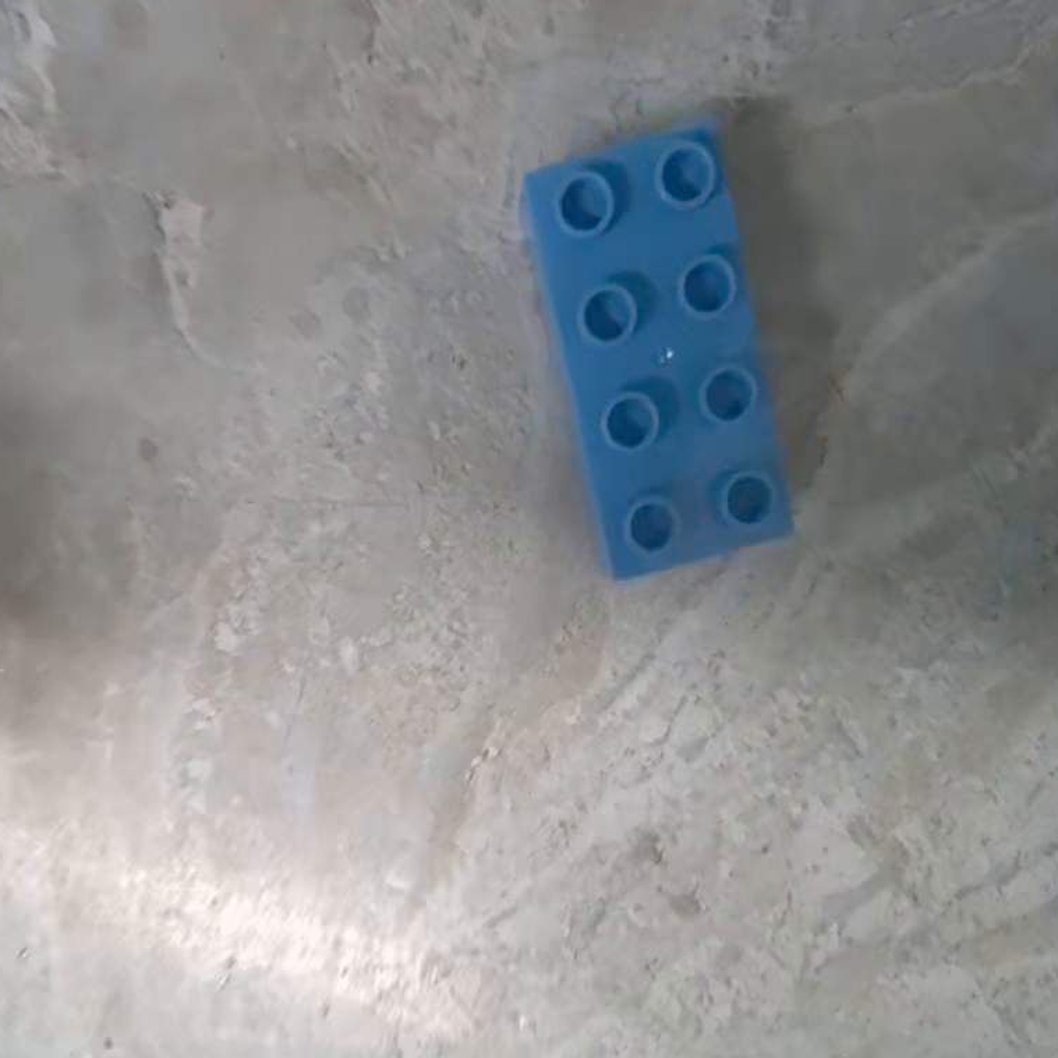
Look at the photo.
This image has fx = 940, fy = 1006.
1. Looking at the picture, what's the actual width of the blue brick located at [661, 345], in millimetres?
About 31 mm.
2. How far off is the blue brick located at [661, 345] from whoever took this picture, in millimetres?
About 150 mm.
